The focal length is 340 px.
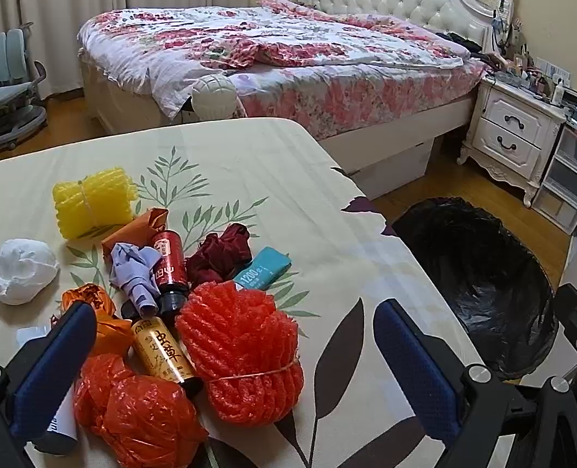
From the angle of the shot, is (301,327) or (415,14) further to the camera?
(415,14)

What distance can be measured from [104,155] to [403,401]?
0.39m

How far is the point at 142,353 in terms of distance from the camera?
0.539 ft

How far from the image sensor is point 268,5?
2.13 m

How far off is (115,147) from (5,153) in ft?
6.43

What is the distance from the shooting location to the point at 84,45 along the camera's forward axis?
4.290ft

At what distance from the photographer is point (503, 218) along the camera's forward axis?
143.7 cm

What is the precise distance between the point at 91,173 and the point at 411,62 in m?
1.17

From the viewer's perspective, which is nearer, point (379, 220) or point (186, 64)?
point (379, 220)

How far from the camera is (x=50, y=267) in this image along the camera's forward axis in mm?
196

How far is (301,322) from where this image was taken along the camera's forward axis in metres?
0.22

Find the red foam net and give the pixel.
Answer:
(241, 362)

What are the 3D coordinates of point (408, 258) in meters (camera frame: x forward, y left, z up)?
(0.281, -0.106, -0.022)

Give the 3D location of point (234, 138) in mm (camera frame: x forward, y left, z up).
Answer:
(405, 67, 119)

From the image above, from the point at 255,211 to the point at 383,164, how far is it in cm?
112.5

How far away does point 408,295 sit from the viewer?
247 millimetres

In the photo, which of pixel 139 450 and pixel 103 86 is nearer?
pixel 139 450

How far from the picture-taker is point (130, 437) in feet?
0.37
